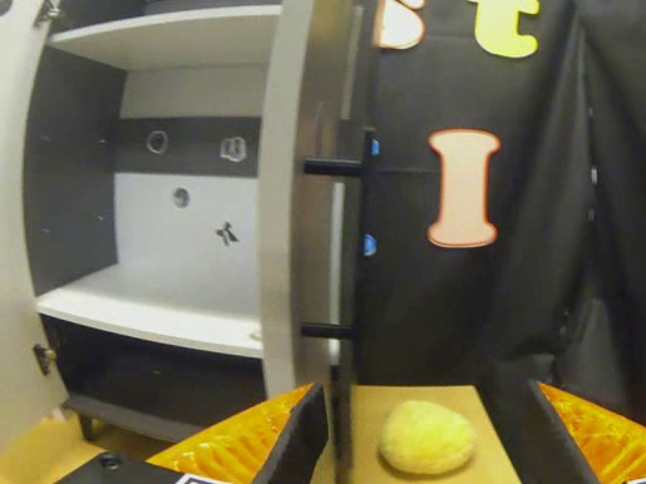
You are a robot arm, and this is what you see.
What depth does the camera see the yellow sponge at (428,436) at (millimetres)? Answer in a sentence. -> From where the picture was taken, the yellow sponge at (428,436) is about 593 mm away.
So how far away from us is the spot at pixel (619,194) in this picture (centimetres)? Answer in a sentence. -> The range from the camera to the spot at pixel (619,194) is 66.0 cm.
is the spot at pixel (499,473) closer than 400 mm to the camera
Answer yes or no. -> No.
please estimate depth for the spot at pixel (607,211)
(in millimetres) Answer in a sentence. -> The range from the camera to the spot at pixel (607,211) is 709 mm.
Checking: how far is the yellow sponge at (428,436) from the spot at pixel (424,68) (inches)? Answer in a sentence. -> The distance separating the yellow sponge at (428,436) and the spot at pixel (424,68) is roughly 34.0 in.
